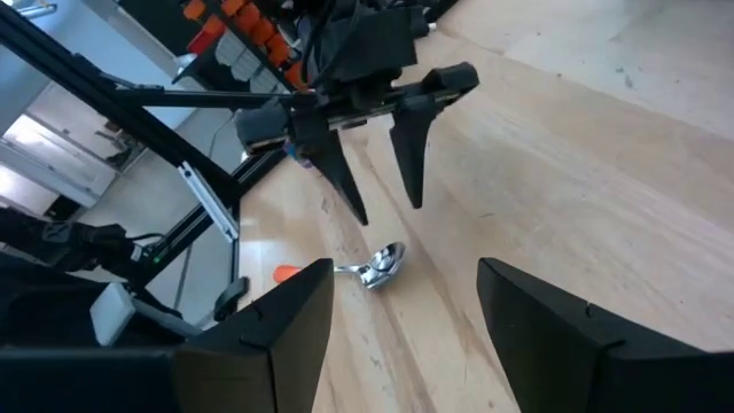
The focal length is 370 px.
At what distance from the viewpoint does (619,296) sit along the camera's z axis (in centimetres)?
20.2

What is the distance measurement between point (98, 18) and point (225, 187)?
532.2 centimetres

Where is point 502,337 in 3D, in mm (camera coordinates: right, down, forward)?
(32, 31, 90)

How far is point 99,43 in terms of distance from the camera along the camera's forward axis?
4.55 m

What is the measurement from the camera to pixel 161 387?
0.116 ft

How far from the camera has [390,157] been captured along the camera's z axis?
1.406 feet

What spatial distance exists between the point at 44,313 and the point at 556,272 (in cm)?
123.5

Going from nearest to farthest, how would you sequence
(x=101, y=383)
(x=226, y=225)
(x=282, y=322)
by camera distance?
(x=101, y=383)
(x=282, y=322)
(x=226, y=225)

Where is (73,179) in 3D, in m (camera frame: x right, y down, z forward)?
(-3.805, -0.389, 4.722)

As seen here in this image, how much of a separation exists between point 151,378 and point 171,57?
568.7cm

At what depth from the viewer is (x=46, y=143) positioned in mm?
4516

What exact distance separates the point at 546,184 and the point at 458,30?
0.33m

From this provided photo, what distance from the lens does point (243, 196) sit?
25.58 inches

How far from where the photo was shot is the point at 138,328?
1.13m

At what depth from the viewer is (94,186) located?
4.85 metres

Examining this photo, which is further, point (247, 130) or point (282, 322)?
point (247, 130)

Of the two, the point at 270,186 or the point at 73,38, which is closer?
the point at 270,186
